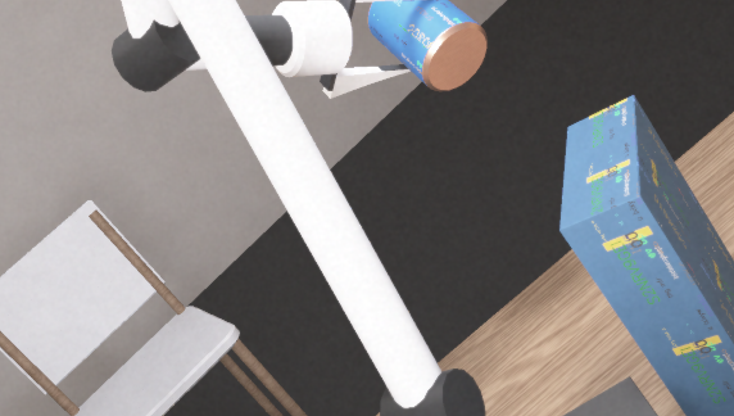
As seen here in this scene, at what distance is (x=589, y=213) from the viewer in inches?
22.87

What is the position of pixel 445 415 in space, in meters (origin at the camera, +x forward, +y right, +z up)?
(0.596, 0.057, -0.151)

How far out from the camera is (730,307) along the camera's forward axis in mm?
653

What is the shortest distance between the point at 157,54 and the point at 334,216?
0.201 metres

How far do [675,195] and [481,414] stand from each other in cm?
22.7

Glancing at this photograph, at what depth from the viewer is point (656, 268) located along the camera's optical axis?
58.8 centimetres

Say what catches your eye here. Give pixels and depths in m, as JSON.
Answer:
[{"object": "box", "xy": [662, 265], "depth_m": 0.585}, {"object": "can", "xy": [429, 36], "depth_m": 0.776}]

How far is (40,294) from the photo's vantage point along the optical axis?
201.0 centimetres

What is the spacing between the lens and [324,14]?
73.0 cm

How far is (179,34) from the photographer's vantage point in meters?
0.655

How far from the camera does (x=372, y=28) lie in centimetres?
84.5

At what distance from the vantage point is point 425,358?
0.615 metres

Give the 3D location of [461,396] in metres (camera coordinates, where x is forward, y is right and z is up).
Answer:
(0.618, 0.071, -0.142)

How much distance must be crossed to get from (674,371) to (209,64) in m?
0.414

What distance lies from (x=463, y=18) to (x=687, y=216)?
271 mm
